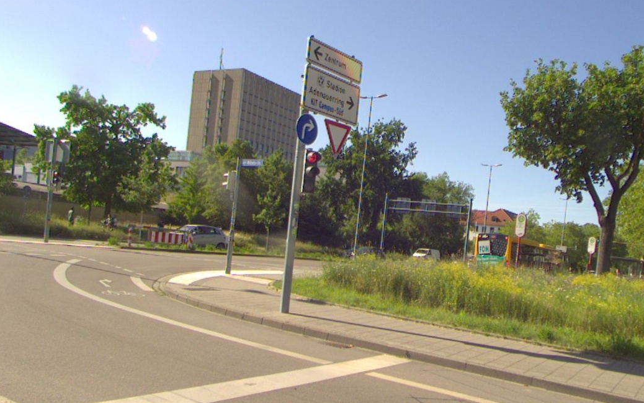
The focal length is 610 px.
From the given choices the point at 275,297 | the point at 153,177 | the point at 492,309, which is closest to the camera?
the point at 492,309

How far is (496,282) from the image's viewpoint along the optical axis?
14.6 meters

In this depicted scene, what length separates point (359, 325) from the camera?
11.6m

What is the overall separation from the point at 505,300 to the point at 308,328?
16.6 ft

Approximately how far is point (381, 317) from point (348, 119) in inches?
160

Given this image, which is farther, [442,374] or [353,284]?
[353,284]

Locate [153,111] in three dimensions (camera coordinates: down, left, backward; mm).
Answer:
(-7912, 15571, -58754)

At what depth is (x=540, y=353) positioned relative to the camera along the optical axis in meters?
10.3

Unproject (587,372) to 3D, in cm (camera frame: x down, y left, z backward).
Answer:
(252, -408, -903)

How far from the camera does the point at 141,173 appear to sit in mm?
46250

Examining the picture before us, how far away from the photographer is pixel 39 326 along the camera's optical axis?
8.52 m

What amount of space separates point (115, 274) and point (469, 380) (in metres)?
11.5

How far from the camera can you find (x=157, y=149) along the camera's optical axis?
5525 centimetres

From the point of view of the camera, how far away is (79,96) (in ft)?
173

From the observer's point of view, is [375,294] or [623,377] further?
[375,294]

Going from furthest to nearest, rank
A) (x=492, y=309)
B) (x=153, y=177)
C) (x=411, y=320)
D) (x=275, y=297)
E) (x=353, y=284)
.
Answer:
(x=153, y=177)
(x=353, y=284)
(x=275, y=297)
(x=492, y=309)
(x=411, y=320)

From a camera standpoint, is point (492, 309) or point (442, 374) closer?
point (442, 374)

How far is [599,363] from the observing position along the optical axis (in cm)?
987

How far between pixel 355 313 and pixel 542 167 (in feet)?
56.8

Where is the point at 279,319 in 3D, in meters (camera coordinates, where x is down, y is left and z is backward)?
(2.12, 0.78, -11.31)

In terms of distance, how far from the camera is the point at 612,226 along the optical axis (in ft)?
84.9

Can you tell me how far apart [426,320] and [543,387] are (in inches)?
177

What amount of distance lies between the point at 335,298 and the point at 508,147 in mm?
15298
